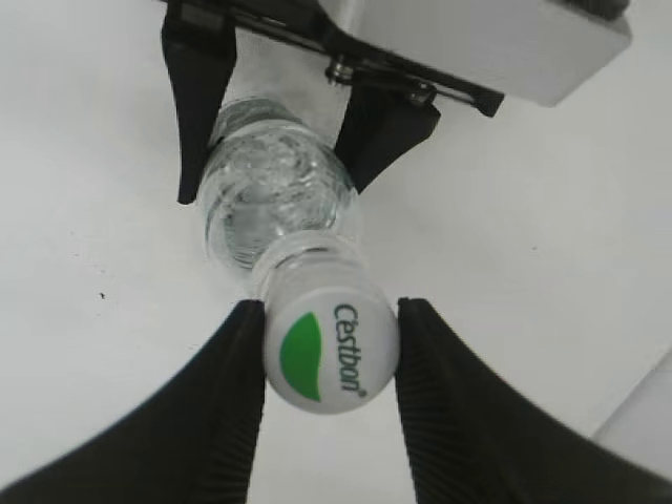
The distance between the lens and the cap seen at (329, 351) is eleven centimetres.
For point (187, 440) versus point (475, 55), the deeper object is point (475, 55).
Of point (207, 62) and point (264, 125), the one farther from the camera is point (264, 125).
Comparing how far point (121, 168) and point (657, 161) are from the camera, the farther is point (657, 161).
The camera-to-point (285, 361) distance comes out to eleven centimetres.
